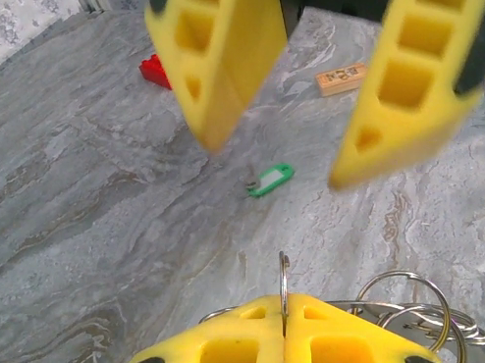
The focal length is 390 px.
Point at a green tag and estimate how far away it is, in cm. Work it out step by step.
Position in the image: (272, 179)
Edge pixels: (247, 193), (291, 166)
Apparent size = √((291 - 247)² + (193 - 166)²) = 52 px
True size ≈ 4.9 cm
Distance from the camera = focal length · true size / apparent size = 390 · 4.9 / 52 = 36.8 cm
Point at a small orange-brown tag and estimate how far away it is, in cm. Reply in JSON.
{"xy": [342, 77], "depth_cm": 43.6}
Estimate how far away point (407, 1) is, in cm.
8.5
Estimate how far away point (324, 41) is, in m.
0.523
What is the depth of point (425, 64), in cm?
8.5
